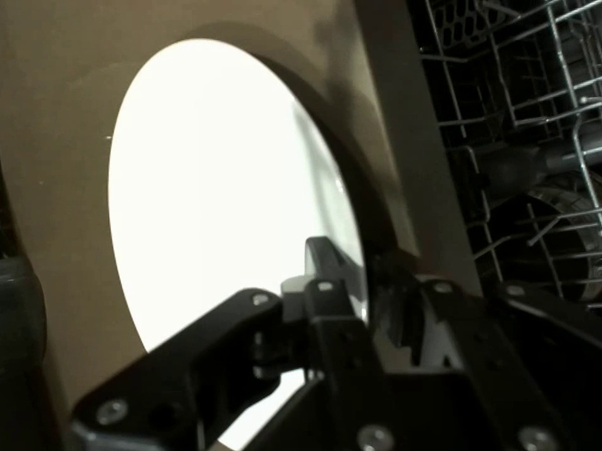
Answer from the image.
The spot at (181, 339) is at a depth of 10.3cm.
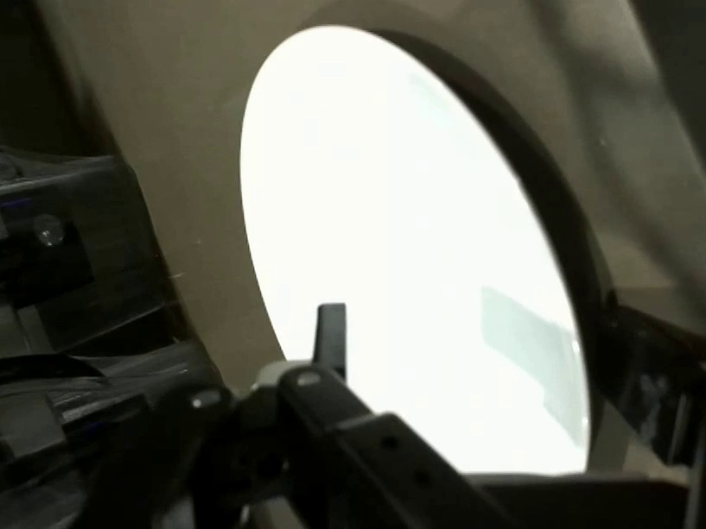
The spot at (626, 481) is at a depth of 9.6cm.
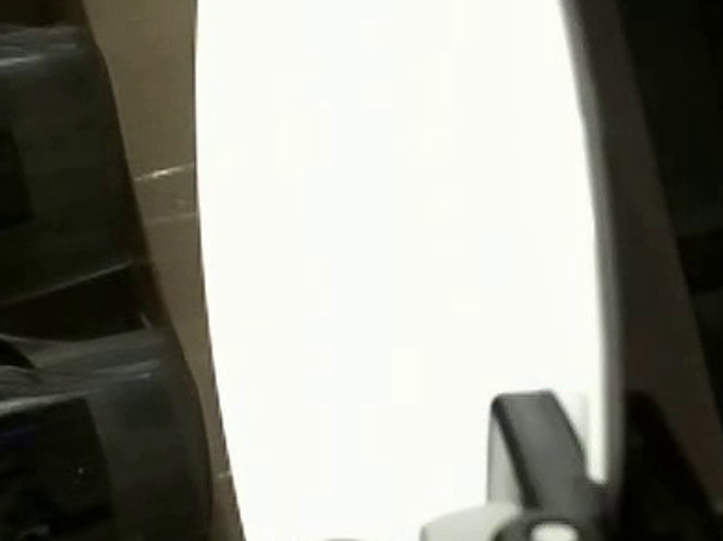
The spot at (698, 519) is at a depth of 13.7cm.
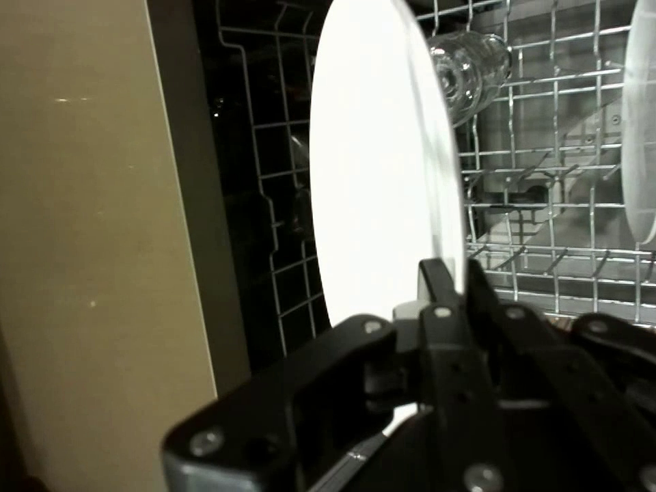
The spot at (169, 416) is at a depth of 50.0cm.
